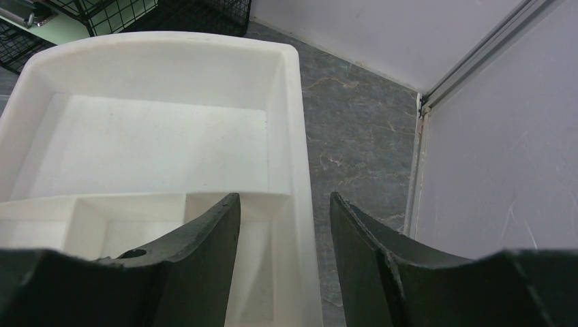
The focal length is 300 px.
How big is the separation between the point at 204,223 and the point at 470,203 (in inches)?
16.41

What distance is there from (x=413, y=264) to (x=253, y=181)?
0.163m

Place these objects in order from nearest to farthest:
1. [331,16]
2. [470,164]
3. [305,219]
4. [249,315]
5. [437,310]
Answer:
[437,310] → [305,219] → [249,315] → [470,164] → [331,16]

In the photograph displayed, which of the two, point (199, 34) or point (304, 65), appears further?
point (304, 65)

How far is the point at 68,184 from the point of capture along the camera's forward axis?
0.183 meters

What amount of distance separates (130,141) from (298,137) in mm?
120

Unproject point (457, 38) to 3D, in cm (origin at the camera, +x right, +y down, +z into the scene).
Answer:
(28.9, -21.5, 49.7)

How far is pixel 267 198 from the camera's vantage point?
16.9 centimetres

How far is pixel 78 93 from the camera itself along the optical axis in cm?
20.5

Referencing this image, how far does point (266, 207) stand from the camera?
17.6 cm

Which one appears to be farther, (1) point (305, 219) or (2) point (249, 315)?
(2) point (249, 315)

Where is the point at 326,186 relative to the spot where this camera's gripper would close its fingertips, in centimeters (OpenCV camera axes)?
(6.1, 1.6, 29.9)

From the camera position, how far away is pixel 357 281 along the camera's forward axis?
91 mm

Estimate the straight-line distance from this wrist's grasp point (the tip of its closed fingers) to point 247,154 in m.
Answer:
0.077

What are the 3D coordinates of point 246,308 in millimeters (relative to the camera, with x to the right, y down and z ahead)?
(-24, 85, 173)

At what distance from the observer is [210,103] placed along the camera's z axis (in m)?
0.224

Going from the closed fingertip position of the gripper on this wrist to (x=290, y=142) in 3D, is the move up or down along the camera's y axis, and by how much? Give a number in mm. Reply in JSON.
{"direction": "up", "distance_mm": 29}

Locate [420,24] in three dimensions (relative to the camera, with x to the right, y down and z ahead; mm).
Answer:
(227, -238, 498)

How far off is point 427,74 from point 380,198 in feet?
0.936

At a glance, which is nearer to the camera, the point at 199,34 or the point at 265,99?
the point at 199,34

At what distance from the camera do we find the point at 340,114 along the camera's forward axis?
0.513 metres

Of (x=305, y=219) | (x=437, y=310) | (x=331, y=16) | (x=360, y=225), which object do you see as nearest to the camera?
(x=437, y=310)

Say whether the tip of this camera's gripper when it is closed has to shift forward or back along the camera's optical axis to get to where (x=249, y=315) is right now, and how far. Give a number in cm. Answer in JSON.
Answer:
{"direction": "forward", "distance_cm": 2.3}

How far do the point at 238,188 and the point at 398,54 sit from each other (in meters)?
0.484

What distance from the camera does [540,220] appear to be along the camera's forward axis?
302 mm

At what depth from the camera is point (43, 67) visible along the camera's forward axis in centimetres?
18.5

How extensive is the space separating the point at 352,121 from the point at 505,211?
25.6 cm
